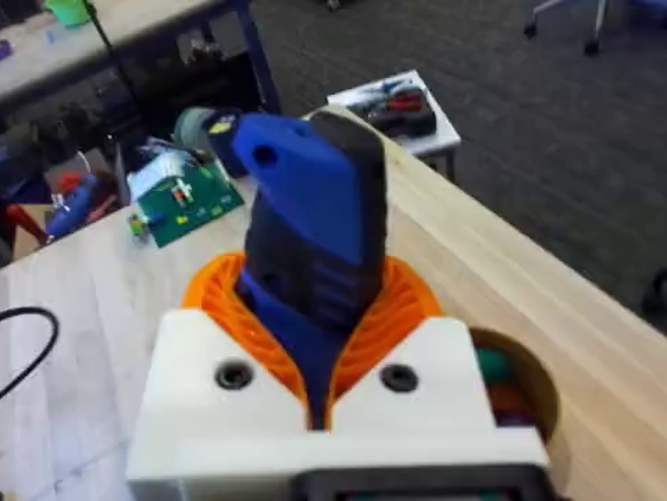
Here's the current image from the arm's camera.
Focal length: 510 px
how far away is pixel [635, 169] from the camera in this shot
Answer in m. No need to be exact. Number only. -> 2.2
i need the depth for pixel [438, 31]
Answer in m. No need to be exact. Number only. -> 3.6
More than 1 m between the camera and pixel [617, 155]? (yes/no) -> yes
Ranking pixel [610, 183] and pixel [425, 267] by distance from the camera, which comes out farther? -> pixel [610, 183]
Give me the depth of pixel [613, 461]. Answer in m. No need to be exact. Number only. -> 0.5
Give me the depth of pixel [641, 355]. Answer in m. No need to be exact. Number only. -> 0.6
